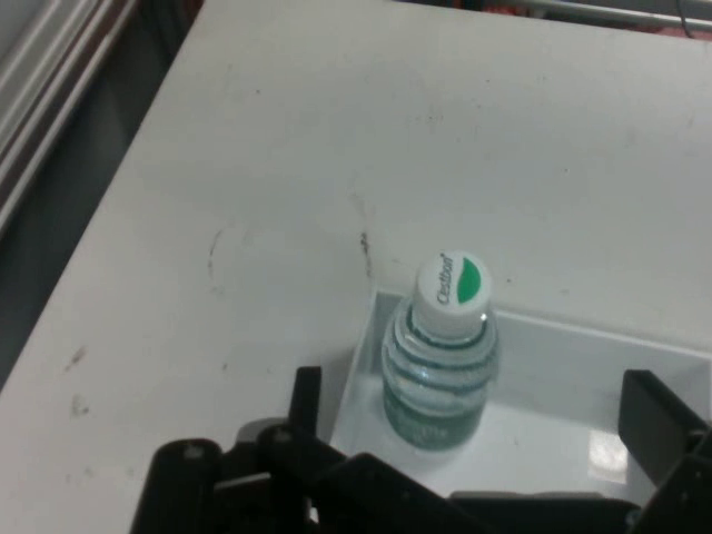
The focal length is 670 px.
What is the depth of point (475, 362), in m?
0.308
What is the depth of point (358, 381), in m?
0.420
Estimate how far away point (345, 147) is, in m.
0.568
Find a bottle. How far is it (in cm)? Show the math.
Pixel: (441, 347)
Endpoints: (382, 350), (497, 350)
Size in the image = 497 - 382 = 115 px
Actual size ~ 5.6 cm
Depth = focal length * actual size / size in the image = 670 * 5.6 / 115 = 32.6 cm
